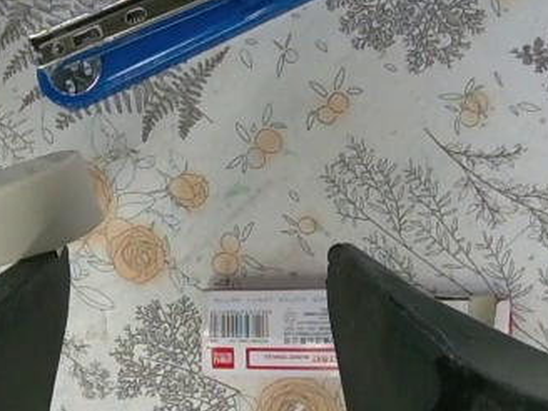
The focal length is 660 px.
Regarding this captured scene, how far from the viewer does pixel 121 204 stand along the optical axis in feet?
1.03

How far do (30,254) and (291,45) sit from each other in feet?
0.68

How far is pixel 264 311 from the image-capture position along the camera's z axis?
0.29m

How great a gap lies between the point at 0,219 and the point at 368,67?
0.22 meters

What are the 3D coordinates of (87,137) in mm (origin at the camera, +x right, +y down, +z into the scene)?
(-92, -33, 315)

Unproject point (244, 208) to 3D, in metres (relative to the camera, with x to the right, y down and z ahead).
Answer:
(-0.014, 0.001, 0.309)

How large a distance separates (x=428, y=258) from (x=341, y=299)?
0.569 ft

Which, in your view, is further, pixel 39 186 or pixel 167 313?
pixel 167 313

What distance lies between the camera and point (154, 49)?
0.30m

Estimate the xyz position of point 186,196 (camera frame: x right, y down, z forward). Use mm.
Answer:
(-42, -4, 311)

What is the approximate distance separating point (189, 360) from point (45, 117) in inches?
5.45

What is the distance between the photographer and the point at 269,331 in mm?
288

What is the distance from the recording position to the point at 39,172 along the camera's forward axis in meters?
0.13

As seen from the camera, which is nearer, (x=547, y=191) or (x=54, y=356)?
(x=54, y=356)

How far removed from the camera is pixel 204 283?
0.31 metres

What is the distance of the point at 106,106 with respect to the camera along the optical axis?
0.31 metres

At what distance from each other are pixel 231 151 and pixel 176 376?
110 mm

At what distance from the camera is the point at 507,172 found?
0.30 m

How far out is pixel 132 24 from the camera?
278 mm

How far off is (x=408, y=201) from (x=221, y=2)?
0.12 m

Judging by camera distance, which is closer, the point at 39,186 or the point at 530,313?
the point at 39,186
